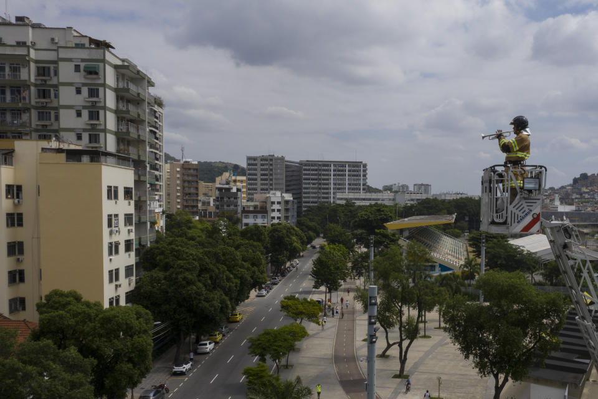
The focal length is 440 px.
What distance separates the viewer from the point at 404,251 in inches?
2379

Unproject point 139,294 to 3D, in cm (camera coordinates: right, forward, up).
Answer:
(-1167, 3219, -696)

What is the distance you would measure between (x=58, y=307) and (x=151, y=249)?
16964 millimetres

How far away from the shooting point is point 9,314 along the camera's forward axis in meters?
28.2

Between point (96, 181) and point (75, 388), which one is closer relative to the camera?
point (75, 388)

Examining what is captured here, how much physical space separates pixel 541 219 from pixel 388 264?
56.0 ft

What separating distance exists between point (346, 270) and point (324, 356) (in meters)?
22.9

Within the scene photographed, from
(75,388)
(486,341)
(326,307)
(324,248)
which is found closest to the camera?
(75,388)

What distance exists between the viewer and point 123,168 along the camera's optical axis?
105 ft

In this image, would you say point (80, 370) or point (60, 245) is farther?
point (60, 245)

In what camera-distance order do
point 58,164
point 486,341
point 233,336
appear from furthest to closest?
point 233,336, point 58,164, point 486,341

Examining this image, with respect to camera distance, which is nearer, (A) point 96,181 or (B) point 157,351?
(A) point 96,181

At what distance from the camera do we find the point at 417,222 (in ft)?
251

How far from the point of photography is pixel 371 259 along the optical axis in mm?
39344

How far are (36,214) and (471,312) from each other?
91.1ft

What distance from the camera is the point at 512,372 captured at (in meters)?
22.8

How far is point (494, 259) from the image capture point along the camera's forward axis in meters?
64.3

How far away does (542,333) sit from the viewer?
22625 millimetres

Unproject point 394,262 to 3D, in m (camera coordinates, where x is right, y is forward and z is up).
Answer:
(7.08, 32.50, -4.63)

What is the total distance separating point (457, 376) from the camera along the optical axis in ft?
108

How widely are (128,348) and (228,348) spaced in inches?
764

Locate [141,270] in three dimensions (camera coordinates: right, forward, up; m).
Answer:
(-14.82, 41.22, -6.70)

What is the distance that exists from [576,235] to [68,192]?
92.9ft
